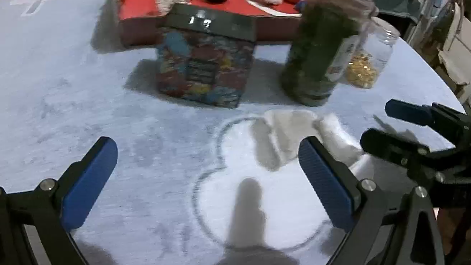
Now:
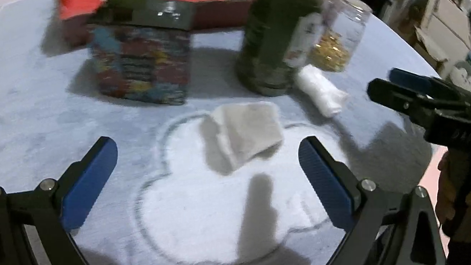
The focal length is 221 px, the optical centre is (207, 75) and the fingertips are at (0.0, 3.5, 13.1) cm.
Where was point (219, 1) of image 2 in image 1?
[266, 17]
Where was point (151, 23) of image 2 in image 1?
[221, 33]
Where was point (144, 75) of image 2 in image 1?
[206, 78]
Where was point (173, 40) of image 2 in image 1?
[240, 49]
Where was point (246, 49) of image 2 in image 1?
[293, 62]
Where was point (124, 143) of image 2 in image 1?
[183, 139]
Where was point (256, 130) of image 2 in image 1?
[301, 133]
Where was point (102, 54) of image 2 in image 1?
[169, 56]
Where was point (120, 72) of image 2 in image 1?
[184, 74]
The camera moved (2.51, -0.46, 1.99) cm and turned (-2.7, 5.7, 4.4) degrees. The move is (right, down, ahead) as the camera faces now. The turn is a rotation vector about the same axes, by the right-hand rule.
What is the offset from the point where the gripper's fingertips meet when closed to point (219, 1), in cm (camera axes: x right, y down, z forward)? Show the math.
Same point in image 1: (266, 17)
Lens distortion: too large to triangulate
Depth by eye ≈ 20.5 cm
Right of the camera ≈ 1.2 cm
Down from the camera ≈ -7.1 cm
From the fingertips = (right, down, depth) − fingertips = (1.2, -7.1, 20.5) − (0.0, 3.5, 13.1) = (1.2, -10.6, 7.4) cm
Is that point where the fingertips would close? no
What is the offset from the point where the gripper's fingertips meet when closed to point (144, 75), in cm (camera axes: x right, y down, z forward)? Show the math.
Same point in image 1: (206, 78)
Lens distortion: small
Corrected for the turn = (206, 78) rotated by (2.7, -5.7, -4.4) degrees = (184, 68)
Parallax in x = 184 − 144 = 40 px
Pixels from centre = 184 − 207 = -23 px
Depth = (focal length × move right − pixels from centre × move ahead) ÷ parallax = (221 × 2.51 − (-23) × 1.99) ÷ 40 = (554.71 − (-45.77)) ÷ 40 = 600.48 ÷ 40 = 15.0 cm
Right of the camera = (x − centre x) × depth ÷ focal length = (144 − 207) × 15.0 ÷ 221 = -4.3 cm
Down from the camera = (y − centre y) × depth ÷ focal length = (75 − 75) × 15.0 ÷ 221 = 0.0 cm
From the fingertips = (right, down, depth) − fingertips = (-4.3, 0.0, 15.0) − (0.0, 3.5, 13.1) = (-4.3, -3.5, 1.9) cm
Is that point where the fingertips would close? no
